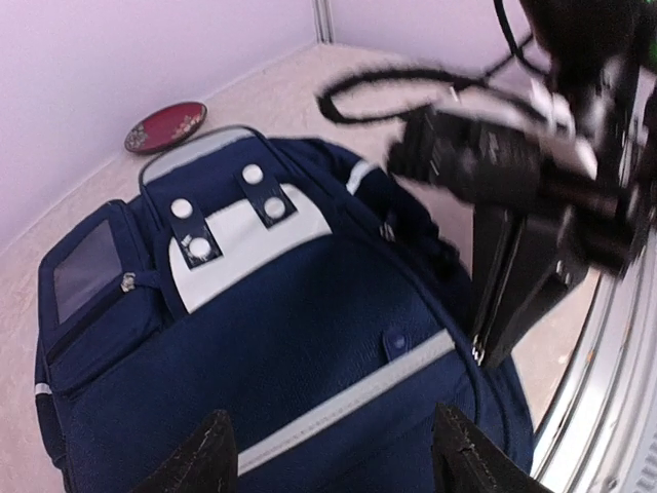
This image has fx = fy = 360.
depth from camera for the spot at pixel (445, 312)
Depth: 17.4 cm.

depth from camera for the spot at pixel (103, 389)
Looks like 17.6 cm.

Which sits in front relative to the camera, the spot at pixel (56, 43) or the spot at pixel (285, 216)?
The spot at pixel (285, 216), by the look of it.

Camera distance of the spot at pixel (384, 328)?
I'd say 17.5 cm.

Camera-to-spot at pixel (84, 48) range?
Looks like 44.8 cm.

